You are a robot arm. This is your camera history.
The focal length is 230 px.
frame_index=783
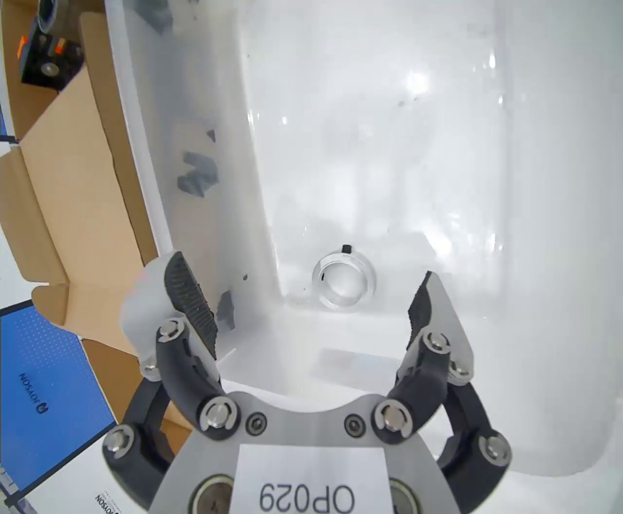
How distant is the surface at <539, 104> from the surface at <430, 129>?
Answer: 2.4 in
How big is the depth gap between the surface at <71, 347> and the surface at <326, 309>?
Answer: 66.1 in
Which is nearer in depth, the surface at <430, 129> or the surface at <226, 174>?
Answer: The surface at <430, 129>
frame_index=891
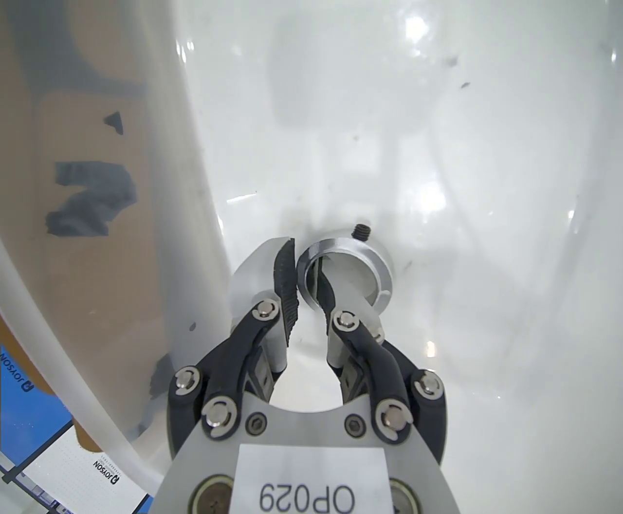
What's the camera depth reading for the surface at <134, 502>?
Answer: 83.1 in
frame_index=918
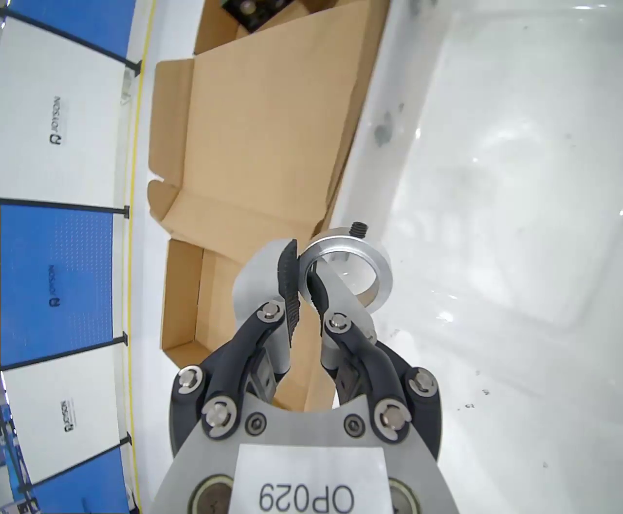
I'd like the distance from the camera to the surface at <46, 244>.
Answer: 68.9 in
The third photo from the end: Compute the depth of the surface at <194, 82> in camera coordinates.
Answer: 5.9 in
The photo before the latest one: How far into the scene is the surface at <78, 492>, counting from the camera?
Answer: 68.0 in
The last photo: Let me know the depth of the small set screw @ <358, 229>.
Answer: 5.0 in
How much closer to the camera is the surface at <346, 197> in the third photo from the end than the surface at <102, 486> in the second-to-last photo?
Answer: 68.0 in
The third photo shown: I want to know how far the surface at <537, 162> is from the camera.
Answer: 7.0 in
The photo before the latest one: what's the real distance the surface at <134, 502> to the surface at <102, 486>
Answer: 17.7 in
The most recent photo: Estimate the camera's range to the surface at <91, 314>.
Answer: 81.8 in
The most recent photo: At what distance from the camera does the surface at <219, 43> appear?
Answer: 14.2 in
